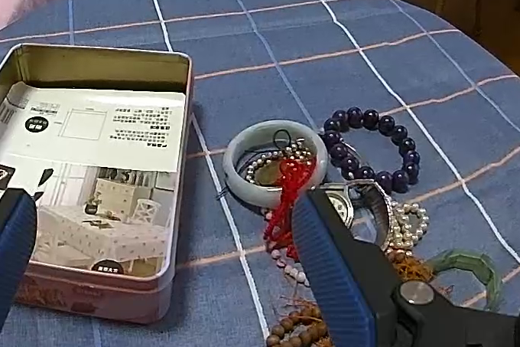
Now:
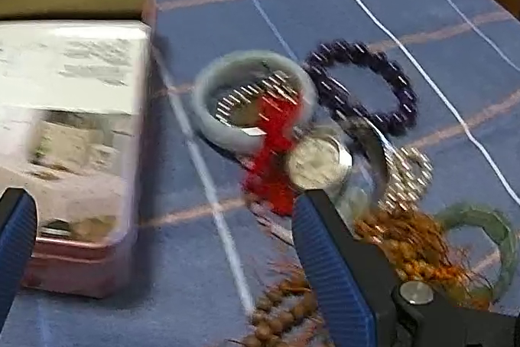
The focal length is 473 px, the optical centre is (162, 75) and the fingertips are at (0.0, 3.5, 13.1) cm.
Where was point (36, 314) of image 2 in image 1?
[91, 336]
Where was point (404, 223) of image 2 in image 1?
[398, 267]
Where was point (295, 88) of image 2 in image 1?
[312, 152]
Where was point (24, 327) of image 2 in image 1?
[79, 346]
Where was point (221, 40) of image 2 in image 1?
[249, 107]
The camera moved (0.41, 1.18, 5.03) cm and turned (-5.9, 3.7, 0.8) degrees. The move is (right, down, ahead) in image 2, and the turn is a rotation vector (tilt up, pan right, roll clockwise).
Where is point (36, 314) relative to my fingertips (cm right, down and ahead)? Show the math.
Match in image 1: (91, 336)
Lens distortion: too large to triangulate
Depth by eye ≈ 18.4 cm
Right of the camera ≈ -5.6 cm
Down from the camera ≈ 10.5 cm
From the fingertips = (right, down, depth) - fingertips = (-5.6, 10.5, 18.4) - (0.0, 3.5, 13.1) = (-5.6, 7.0, 5.3) cm
If I closed now, would that point be between the fingertips? no
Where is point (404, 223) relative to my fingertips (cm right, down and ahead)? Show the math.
Match in image 1: (398, 267)
Lens distortion: too large to triangulate
Depth by eye ≈ 19.8 cm
Right of the camera ≈ 11.7 cm
Down from the camera ≈ 7.1 cm
From the fingertips = (right, down, depth) - fingertips = (11.7, 7.1, 19.8) - (0.0, 3.5, 13.1) = (11.7, 3.6, 6.7) cm
If I closed now, would that point be between the fingertips? no
